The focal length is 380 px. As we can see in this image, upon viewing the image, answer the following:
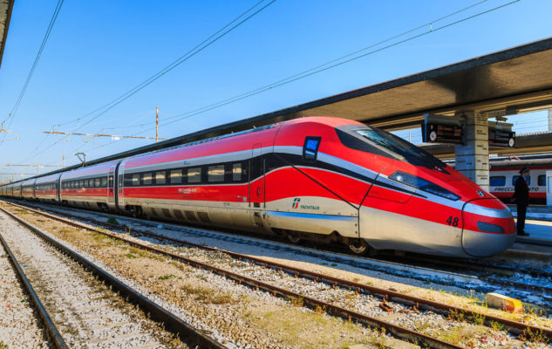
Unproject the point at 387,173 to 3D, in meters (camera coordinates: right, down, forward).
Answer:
(2.06, -0.02, 6.98)

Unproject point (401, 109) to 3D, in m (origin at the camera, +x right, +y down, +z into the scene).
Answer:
(4.05, -2.10, 12.20)

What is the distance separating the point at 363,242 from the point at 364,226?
19.7 inches

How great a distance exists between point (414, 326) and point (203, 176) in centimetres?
848

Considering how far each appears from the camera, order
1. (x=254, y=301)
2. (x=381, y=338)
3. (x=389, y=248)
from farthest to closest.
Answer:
(x=389, y=248) → (x=254, y=301) → (x=381, y=338)

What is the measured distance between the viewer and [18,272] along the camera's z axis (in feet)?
24.4

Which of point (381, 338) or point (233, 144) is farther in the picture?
point (233, 144)

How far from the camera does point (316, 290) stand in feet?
18.8

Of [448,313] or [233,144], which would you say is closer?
[448,313]

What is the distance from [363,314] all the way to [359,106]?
854cm

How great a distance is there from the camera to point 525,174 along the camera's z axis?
9.88 metres

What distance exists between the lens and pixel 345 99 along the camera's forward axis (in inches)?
435

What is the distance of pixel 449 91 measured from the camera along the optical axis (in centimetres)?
1003

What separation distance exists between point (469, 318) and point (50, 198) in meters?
36.1

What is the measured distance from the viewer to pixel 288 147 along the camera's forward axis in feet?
28.5

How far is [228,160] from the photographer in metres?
10.6

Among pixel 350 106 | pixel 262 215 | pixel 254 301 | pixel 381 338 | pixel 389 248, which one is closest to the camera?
pixel 381 338

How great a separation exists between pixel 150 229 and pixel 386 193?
9483mm

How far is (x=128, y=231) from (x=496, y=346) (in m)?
12.0

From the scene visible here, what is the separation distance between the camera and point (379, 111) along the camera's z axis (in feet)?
41.2

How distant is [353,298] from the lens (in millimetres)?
5230

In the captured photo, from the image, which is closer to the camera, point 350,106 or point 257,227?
point 257,227

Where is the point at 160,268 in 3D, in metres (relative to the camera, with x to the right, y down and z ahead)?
(-2.29, 1.87, 7.53)
